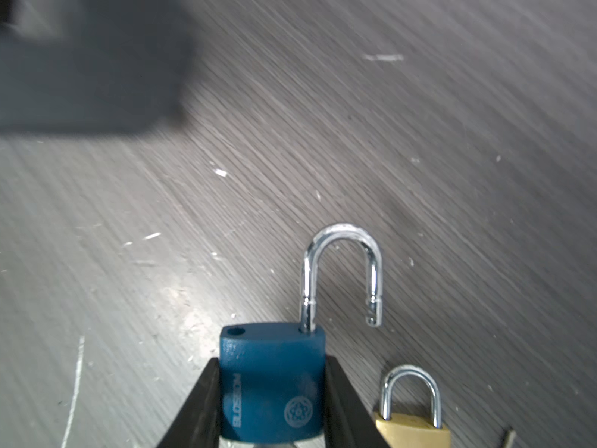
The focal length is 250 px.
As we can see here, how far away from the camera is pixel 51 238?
0.497 feet

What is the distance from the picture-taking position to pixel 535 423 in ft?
0.447

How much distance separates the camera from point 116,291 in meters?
0.147

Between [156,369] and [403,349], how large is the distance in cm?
14.2

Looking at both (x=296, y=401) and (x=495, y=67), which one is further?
(x=495, y=67)

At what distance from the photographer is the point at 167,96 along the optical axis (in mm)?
159

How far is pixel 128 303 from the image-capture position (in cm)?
14.6

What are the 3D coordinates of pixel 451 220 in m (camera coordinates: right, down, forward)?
(0.082, -0.001, 0.147)

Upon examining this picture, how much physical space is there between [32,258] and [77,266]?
3.5 centimetres

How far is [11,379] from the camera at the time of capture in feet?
0.469

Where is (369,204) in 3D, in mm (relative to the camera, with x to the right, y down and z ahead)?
(39, -10, 148)

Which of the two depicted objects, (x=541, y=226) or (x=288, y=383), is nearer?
(x=288, y=383)

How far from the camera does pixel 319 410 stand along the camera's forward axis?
0.067 meters

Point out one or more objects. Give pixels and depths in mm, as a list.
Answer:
- blue padlock (270, 391): 78 mm

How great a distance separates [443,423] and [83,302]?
0.717 feet

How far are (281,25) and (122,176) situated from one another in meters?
0.137

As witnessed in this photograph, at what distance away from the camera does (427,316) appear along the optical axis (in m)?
0.142
